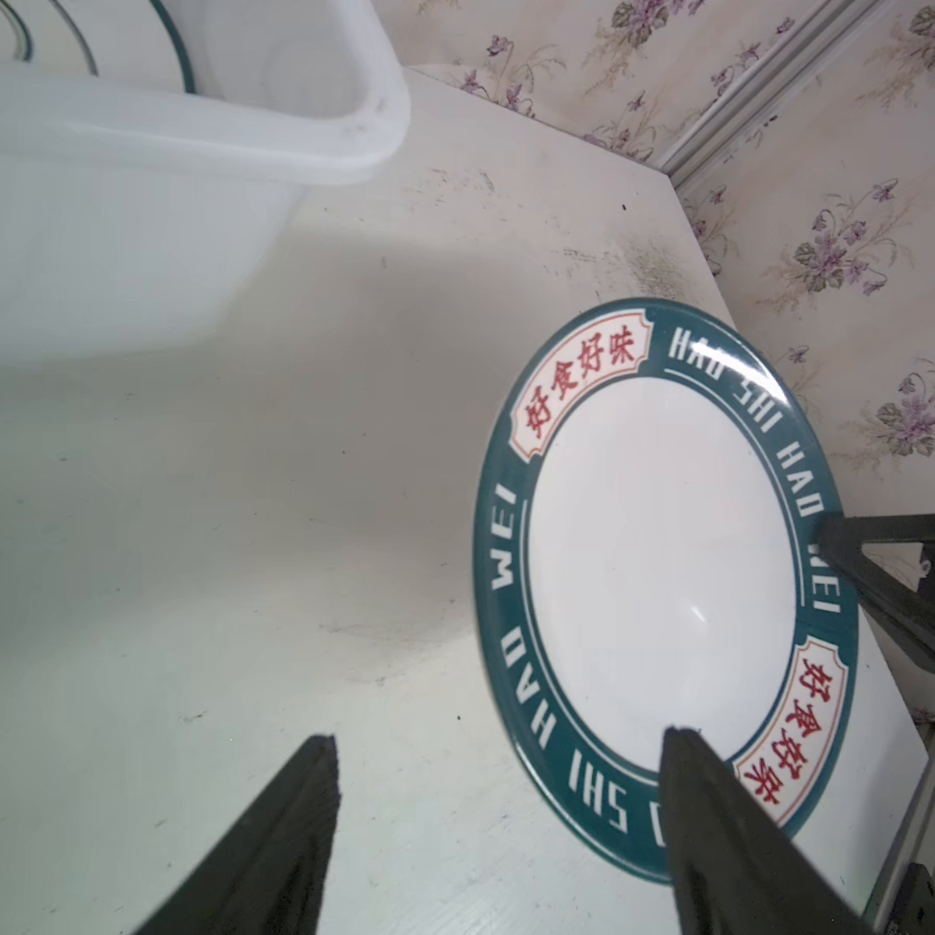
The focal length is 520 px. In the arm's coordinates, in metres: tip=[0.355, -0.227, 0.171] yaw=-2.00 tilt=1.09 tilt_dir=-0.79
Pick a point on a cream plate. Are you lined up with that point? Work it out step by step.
Cream plate: pixel (658, 598)
Spot straight below the gripper: (282, 765)
Gap right in the image ≈ 0.090 m
Gap up in the image ≈ 0.049 m
Image right, in the arm's axes = (cos(yaw), sin(yaw)) = (cos(-2.00), sin(-2.00)) = (-0.416, -0.909)
Image up, in the arm's axes = (-sin(yaw), cos(yaw)) = (0.909, -0.416)
Move = gap right · image right + gap up · image up = 0.090 · (-0.416, -0.909) + 0.049 · (0.909, -0.416) = (0.007, -0.102) m
New position = tip + move = (0.355, -0.227) + (0.007, -0.102) = (0.362, -0.329) m
Distance to move = √(0.007² + (-0.102)²) = 0.102 m
Lined up (within 0.02 m)? 0.102 ≥ 0.02, so no
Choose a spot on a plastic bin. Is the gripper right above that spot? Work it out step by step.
Plastic bin: pixel (9, 212)
Spot straight below the gripper: (282, 765)
Gap right in the image ≈ -0.113 m
Gap up in the image ≈ 0.108 m
Image right, in the arm's axes = (cos(yaw), sin(yaw)) = (cos(-2.00), sin(-2.00)) = (-0.416, -0.909)
Image up, in the arm's axes = (-sin(yaw), cos(yaw)) = (0.909, -0.416)
Move = gap right · image right + gap up · image up = -0.113 · (-0.416, -0.909) + 0.108 · (0.909, -0.416) = (0.145, 0.058) m
New position = tip + move = (0.355, -0.227) + (0.145, 0.058) = (0.500, -0.169) m
Distance to move = √(0.145² + 0.058²) = 0.156 m
Lined up (within 0.02 m)? 0.156 ≥ 0.02, so no
